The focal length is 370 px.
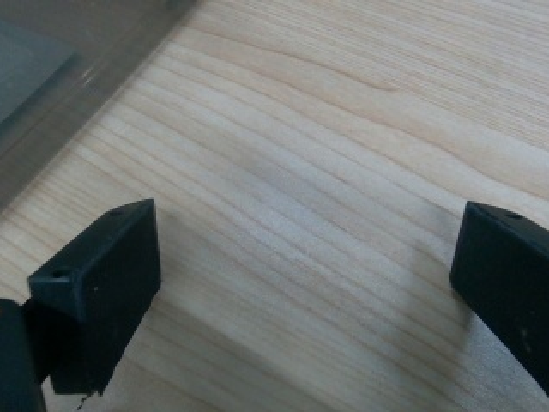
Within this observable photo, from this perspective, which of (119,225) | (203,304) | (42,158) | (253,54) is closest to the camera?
(119,225)

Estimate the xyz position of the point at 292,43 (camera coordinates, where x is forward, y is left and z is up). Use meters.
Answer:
(0.145, -0.007, 0.063)

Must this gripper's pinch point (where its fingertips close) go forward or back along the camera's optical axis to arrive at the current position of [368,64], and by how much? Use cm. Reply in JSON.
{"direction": "forward", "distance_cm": 2.8}

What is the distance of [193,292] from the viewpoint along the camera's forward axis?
0.099m

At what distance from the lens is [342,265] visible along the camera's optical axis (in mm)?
103

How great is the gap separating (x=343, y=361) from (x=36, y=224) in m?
0.095

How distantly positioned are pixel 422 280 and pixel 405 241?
0.012 meters

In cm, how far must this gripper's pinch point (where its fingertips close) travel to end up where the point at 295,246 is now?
0.7

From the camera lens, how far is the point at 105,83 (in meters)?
0.135

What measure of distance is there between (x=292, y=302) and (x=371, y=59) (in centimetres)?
9.7

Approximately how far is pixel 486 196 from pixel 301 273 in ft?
0.205

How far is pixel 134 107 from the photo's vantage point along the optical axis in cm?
12.9

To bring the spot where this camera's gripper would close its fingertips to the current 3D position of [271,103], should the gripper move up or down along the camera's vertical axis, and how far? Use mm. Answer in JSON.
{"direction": "up", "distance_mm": 44}

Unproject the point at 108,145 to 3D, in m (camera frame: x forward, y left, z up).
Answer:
(0.122, 0.055, 0.020)

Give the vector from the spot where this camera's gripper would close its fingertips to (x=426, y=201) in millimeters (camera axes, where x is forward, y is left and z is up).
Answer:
(1, -39, 10)

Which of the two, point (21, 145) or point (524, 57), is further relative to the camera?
point (524, 57)

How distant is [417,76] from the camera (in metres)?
0.137

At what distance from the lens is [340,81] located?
13.6 centimetres

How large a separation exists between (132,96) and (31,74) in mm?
41

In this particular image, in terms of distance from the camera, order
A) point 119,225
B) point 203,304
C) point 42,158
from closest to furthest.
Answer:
point 119,225 → point 203,304 → point 42,158

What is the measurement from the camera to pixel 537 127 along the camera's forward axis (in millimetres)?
126

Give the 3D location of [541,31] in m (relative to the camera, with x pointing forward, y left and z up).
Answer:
(0.149, -0.106, 0.069)

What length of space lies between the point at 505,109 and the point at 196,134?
10.7 cm

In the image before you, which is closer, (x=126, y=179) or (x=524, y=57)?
(x=126, y=179)

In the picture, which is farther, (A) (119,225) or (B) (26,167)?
(B) (26,167)

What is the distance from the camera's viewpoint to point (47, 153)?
4.72 inches

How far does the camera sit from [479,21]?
0.498 feet
